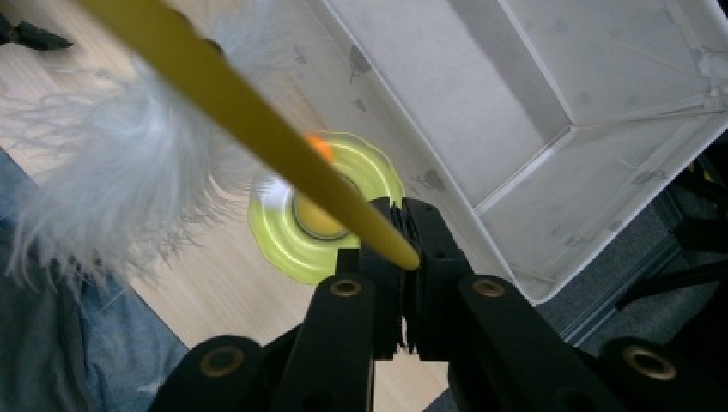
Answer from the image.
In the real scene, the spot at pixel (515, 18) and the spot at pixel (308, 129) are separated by 11.8 inches, point to point.
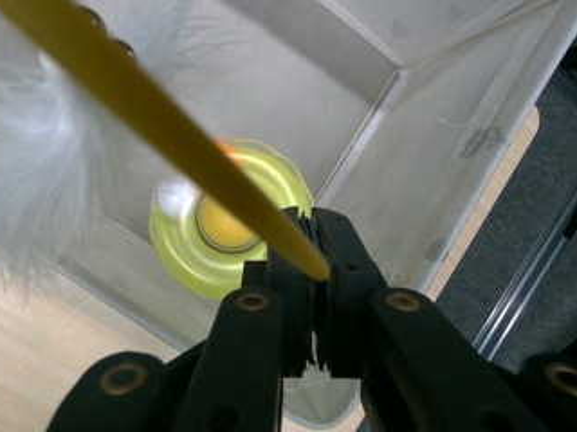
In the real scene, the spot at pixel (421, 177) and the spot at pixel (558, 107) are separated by 47.0 inches, point to point.
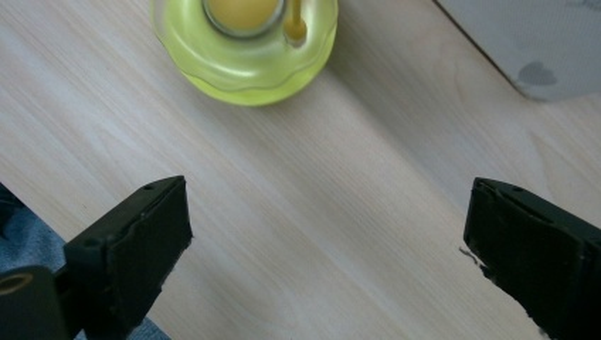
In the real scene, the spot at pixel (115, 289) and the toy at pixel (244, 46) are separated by 4.5 inches, point to point.
